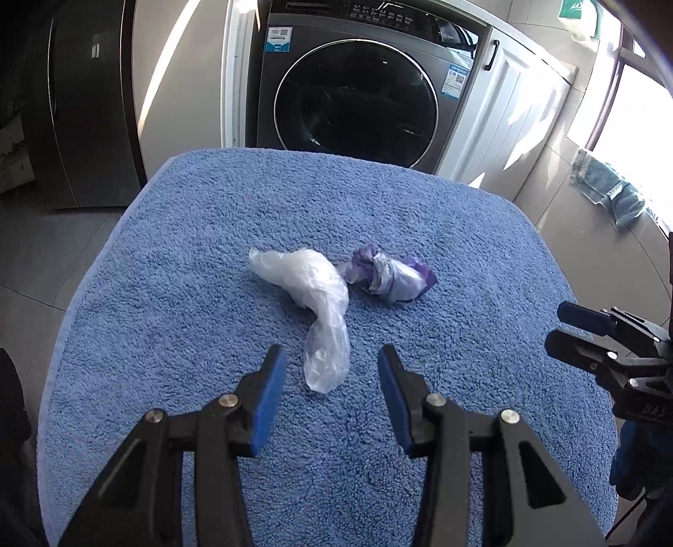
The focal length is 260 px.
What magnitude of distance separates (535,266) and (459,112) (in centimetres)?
64.2

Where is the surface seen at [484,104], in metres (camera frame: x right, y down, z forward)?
(0.489, -0.580, 0.576)

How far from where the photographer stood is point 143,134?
55.6 centimetres

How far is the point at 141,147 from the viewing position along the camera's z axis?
23.40 inches

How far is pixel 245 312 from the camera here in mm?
168

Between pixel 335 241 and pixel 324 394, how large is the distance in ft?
0.432

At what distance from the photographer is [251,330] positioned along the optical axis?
0.160m

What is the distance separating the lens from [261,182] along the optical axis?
265 millimetres

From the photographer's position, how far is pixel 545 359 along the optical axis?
0.590 ft

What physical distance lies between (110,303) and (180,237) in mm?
85

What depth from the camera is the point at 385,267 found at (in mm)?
170

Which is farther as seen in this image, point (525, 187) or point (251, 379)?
point (525, 187)

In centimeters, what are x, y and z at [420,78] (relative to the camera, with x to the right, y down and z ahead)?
(23.9, -56.1, 51.3)

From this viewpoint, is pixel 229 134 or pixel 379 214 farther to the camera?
pixel 229 134

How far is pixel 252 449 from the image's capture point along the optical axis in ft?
0.206

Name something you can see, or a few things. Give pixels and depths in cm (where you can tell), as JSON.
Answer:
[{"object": "crumpled clear plastic bag", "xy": [313, 303]}, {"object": "blue cloth", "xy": [606, 194]}, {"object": "dark front-loading washing machine", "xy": [358, 97], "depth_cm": 57.8}, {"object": "blue towel-covered table", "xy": [168, 295], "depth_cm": 16.2}, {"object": "crumpled purple-and-white wrapper", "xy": [389, 278], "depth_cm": 17.2}]

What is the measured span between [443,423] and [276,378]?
0.064 metres

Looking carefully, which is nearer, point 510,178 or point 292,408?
point 292,408
